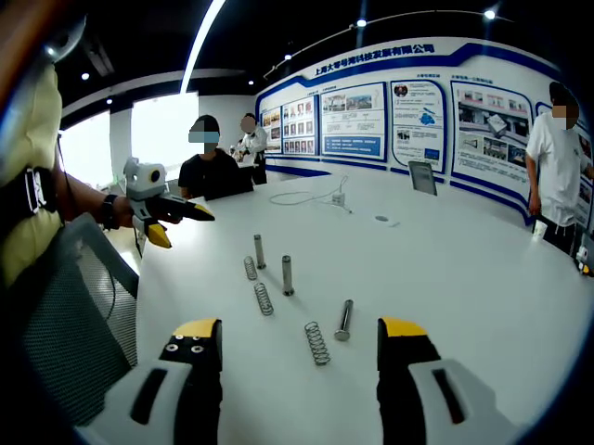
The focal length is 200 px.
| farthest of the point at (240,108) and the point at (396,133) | the point at (240,108) |
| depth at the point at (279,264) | 33.0 centimetres |
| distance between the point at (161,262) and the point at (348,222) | 45.5 centimetres |
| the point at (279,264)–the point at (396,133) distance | 223.0 centimetres |
